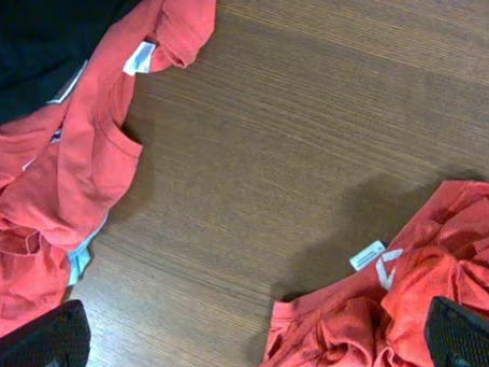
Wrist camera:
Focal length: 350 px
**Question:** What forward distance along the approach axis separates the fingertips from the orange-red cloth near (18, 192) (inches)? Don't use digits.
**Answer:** eight inches

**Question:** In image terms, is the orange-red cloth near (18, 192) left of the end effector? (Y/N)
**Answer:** Y

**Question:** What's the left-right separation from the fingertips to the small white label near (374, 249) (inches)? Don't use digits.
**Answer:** right: four inches

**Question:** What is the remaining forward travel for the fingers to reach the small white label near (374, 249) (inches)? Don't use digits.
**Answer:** eight inches

